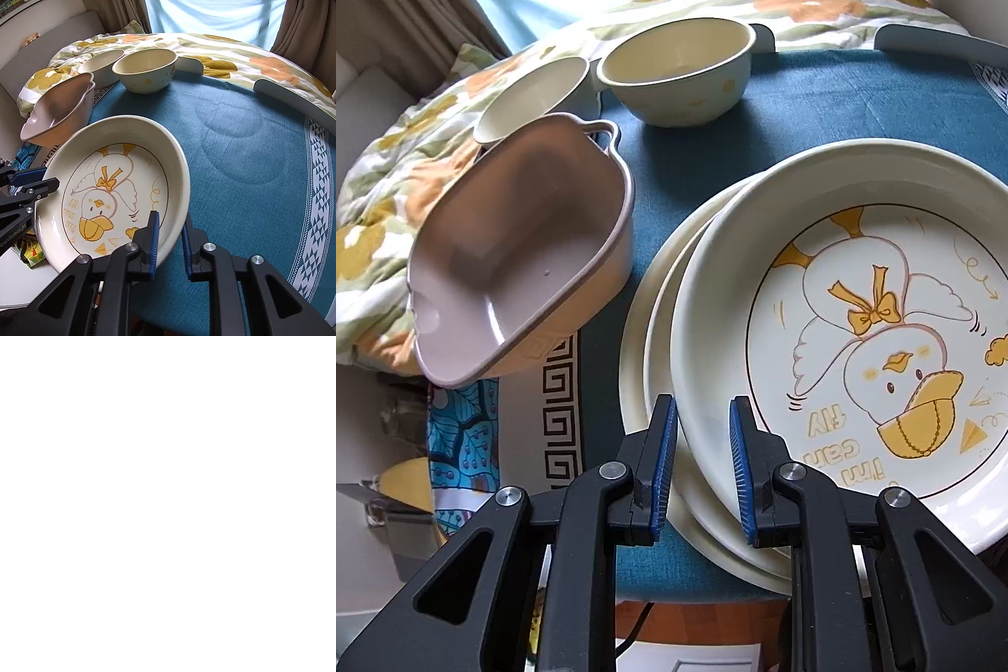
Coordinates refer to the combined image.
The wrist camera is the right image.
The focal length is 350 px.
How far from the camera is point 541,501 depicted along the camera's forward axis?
0.242 ft

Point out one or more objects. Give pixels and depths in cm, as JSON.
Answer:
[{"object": "plate", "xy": [879, 339], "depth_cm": 12.5}]

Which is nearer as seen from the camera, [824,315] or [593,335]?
[824,315]

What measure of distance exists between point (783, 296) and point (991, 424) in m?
0.11

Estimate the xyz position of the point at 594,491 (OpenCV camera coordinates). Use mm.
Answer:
(-19, 36, 74)

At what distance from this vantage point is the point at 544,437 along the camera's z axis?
0.18m

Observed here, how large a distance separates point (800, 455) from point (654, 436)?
0.06m

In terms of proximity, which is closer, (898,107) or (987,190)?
(987,190)

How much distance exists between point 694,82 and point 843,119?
116 mm

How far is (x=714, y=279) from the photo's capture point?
0.443 ft

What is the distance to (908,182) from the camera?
4.73 inches

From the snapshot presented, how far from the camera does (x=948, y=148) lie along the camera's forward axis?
16.3 cm

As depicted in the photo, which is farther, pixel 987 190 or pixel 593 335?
pixel 593 335

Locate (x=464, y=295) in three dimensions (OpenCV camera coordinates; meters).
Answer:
(-0.145, -0.026, 0.209)

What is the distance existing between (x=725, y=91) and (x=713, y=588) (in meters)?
0.28

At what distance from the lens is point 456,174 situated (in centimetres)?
64.6

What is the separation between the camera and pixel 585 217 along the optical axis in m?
0.22

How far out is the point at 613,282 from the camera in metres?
0.16
